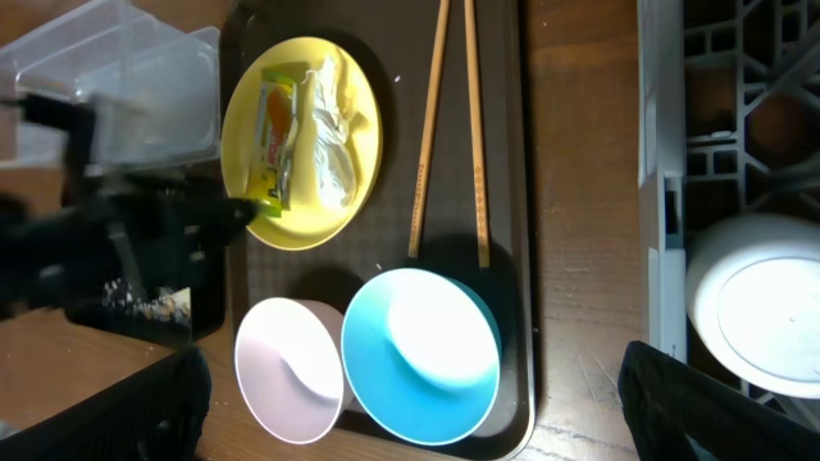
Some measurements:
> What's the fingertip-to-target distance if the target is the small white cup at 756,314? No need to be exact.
approximately 14 centimetres
